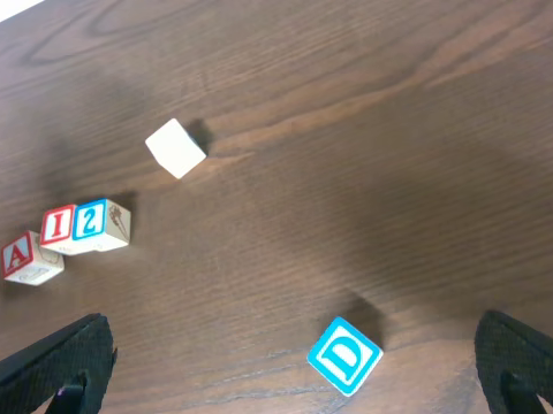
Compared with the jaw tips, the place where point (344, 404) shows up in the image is lower.
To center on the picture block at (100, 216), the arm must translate left.
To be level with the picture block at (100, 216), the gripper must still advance 0.18 m.
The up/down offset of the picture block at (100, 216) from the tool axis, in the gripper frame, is 0.05 m down.
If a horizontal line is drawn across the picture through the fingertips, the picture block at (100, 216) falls above it.
